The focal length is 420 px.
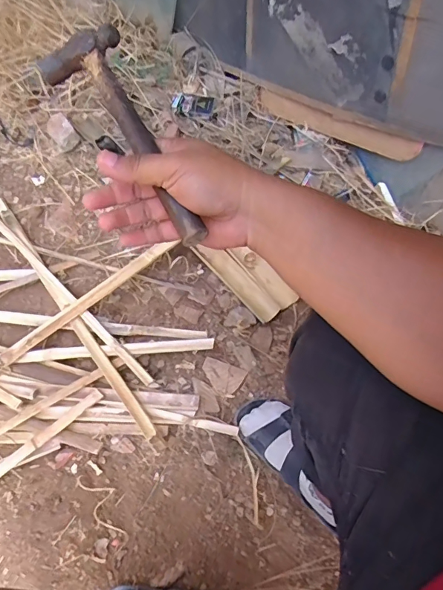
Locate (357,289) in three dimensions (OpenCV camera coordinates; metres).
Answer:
(0.100, -0.004, 0.309)

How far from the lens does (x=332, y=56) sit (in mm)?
889

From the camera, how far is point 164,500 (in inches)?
28.44

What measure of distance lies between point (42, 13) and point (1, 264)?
81.9 cm

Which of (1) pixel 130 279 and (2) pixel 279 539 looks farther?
(1) pixel 130 279

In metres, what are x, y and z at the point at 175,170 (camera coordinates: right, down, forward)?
(-0.034, -0.091, 0.309)

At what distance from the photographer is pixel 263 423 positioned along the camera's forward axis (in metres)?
0.730

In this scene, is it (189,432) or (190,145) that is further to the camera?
(189,432)

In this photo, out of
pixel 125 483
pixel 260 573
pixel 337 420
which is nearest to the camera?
pixel 337 420

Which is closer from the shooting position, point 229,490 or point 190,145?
point 190,145

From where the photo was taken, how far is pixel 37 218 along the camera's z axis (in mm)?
1066

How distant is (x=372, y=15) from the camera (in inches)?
31.25

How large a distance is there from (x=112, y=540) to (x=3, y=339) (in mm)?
462

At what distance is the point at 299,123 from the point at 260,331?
0.558 metres

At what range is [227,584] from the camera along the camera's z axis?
667 mm

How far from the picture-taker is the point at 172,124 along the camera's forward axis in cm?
108.0

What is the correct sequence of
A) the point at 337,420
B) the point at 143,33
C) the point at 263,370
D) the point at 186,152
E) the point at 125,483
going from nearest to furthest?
the point at 186,152 → the point at 337,420 → the point at 125,483 → the point at 263,370 → the point at 143,33

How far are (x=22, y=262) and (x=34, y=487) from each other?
1.701 feet

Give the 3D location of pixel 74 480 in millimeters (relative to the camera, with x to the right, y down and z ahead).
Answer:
(-265, 334, 759)

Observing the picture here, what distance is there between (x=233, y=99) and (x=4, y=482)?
1.032 meters

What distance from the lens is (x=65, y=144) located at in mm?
1107

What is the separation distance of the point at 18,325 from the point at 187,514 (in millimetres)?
513

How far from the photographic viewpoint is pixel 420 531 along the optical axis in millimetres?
334
